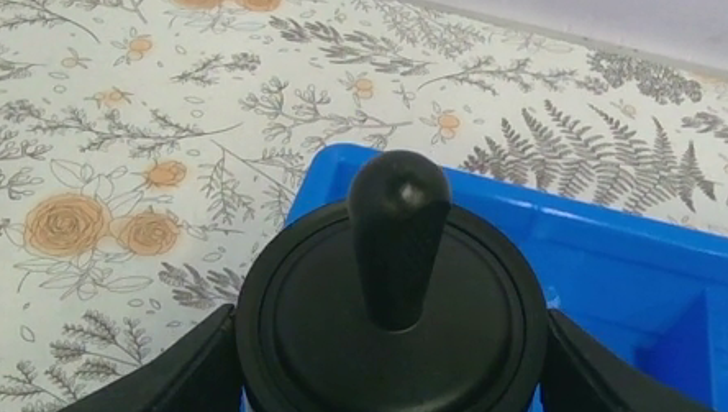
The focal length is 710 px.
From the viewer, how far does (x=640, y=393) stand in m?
0.10

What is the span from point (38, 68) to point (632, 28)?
39.8 cm

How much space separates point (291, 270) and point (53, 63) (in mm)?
349

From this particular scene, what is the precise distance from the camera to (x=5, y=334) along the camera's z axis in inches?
12.53

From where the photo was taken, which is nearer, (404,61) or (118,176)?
(118,176)

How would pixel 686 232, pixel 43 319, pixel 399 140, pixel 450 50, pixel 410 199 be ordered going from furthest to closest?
pixel 450 50
pixel 399 140
pixel 43 319
pixel 686 232
pixel 410 199

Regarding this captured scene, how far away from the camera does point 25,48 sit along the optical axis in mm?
435

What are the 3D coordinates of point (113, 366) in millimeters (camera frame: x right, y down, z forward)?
(-109, 71, 313)

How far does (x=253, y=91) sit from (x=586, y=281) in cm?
23.1

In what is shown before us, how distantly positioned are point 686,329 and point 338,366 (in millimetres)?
226

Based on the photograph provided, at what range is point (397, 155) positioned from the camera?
0.11 meters

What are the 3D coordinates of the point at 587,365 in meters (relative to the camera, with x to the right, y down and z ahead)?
(0.036, 0.026, 0.111)

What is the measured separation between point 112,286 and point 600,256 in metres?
0.22

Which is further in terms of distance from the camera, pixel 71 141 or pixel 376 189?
pixel 71 141

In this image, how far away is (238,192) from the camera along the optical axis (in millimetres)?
381

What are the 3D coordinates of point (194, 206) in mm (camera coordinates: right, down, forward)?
(-88, 0, 372)

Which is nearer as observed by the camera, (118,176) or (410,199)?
(410,199)

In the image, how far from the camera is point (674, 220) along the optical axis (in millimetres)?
398

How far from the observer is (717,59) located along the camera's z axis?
513 mm

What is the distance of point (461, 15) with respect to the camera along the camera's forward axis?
1.671 ft

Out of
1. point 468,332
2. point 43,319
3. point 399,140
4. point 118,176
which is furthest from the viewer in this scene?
point 399,140

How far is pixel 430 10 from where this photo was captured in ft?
1.65

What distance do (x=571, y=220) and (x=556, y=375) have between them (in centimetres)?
16.3
